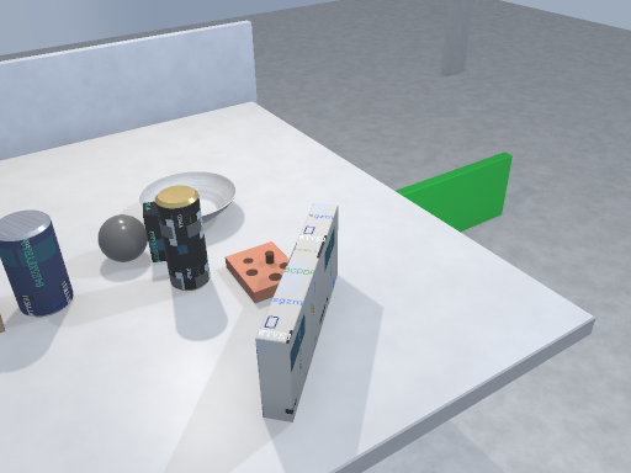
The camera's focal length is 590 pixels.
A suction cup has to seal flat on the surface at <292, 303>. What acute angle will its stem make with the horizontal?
approx. 90°
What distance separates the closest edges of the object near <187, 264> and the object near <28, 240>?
approx. 4.9 in
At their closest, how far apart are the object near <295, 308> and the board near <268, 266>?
approx. 0.3 in
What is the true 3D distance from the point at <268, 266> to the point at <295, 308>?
approx. 8.7 in
